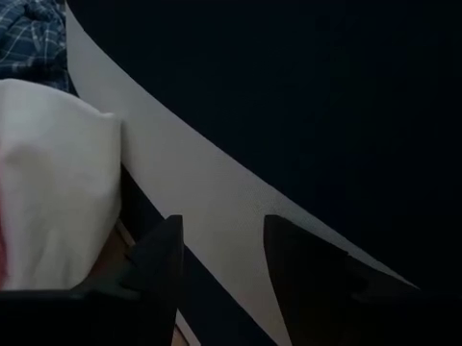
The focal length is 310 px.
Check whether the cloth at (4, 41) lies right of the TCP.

no

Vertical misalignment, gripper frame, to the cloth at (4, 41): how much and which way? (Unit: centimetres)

You need 7.5cm up.

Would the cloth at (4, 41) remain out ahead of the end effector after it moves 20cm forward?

yes

